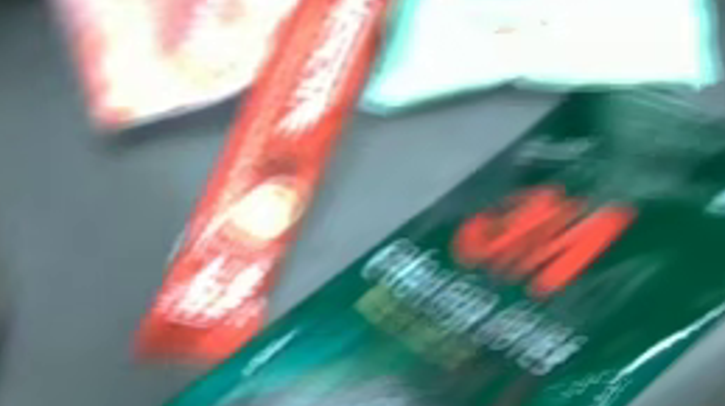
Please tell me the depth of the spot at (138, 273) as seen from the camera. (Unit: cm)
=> Approximately 29.1cm.
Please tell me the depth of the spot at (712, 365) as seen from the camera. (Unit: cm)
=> Approximately 32.7cm.
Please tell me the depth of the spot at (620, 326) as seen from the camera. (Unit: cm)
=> Approximately 19.7cm.
